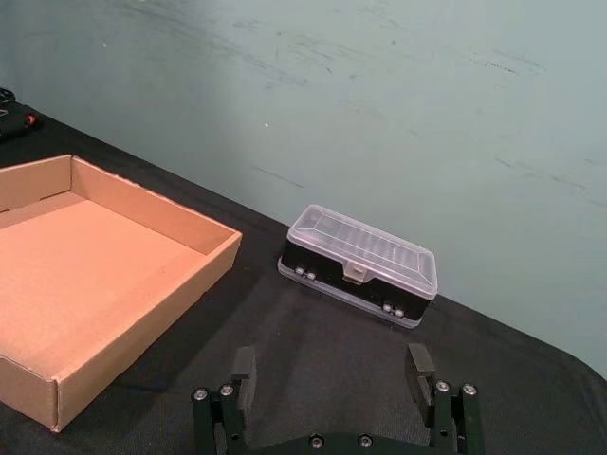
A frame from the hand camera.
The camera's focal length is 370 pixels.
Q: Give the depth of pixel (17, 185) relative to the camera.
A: 33.1cm
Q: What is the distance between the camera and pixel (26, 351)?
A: 22.5cm
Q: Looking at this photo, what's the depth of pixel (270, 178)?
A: 76.1cm
